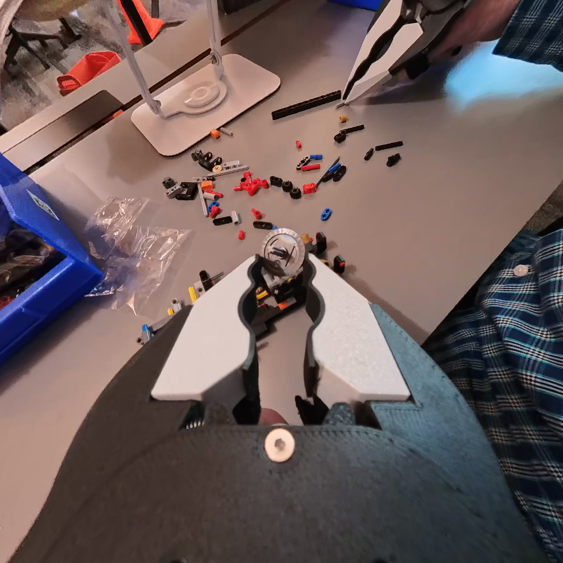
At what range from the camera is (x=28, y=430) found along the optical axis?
221 millimetres

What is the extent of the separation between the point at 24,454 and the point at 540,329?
0.445m

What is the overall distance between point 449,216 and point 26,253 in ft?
1.407

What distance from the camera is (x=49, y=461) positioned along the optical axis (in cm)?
20.7

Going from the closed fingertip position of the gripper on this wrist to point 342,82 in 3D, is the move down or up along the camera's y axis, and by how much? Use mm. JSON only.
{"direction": "up", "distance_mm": 282}

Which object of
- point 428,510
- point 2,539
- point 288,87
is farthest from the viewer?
point 288,87

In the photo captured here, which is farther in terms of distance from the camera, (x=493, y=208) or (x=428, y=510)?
(x=493, y=208)

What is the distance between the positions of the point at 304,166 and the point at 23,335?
1.137ft

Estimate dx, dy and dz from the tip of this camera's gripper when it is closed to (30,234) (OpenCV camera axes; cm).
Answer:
(-25.3, -3.2, 8.6)

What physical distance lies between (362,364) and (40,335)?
1.146ft

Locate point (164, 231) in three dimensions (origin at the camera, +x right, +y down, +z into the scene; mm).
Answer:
(-143, -62, 291)

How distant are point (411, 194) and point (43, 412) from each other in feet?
1.413

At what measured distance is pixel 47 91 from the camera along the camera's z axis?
7.390 ft

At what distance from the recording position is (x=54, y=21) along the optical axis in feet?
9.539

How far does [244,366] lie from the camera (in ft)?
0.230

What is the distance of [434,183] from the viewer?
25.8cm

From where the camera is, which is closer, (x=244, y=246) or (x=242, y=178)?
(x=244, y=246)

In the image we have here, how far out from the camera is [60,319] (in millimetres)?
265

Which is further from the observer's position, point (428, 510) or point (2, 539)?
point (2, 539)

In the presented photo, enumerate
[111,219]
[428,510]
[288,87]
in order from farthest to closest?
[288,87] > [111,219] > [428,510]

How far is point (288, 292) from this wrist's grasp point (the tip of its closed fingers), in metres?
0.056

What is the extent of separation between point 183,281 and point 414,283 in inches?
9.23

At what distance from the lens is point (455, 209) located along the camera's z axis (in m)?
0.242

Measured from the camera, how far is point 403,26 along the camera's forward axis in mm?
260

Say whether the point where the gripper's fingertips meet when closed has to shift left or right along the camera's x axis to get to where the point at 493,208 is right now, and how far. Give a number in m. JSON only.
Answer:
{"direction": "right", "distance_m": 0.211}

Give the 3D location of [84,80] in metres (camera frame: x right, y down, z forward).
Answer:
(-1.456, -1.487, 1.747)

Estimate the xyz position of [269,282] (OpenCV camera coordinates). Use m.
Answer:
(-0.012, 0.001, 0.220)
